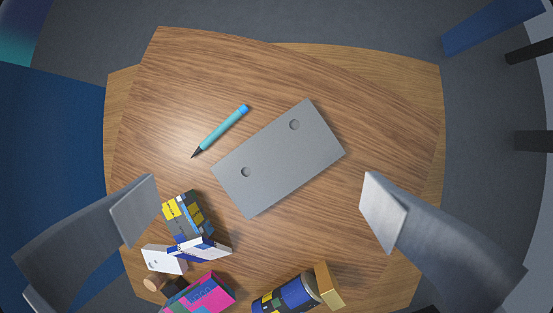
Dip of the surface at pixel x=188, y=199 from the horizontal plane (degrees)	90
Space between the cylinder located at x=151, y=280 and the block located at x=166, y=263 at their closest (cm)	1.1
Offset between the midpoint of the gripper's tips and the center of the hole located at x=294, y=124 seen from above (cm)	5.8
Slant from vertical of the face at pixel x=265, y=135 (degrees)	90
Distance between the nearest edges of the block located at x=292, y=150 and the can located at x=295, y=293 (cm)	12.6
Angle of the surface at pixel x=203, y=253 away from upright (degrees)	43
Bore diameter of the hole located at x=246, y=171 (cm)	1.4
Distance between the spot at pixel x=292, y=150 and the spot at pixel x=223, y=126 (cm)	10.8
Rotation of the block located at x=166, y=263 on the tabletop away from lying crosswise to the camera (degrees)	7
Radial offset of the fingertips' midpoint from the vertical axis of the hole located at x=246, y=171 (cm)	4.2
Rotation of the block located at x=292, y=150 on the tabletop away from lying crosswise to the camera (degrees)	35
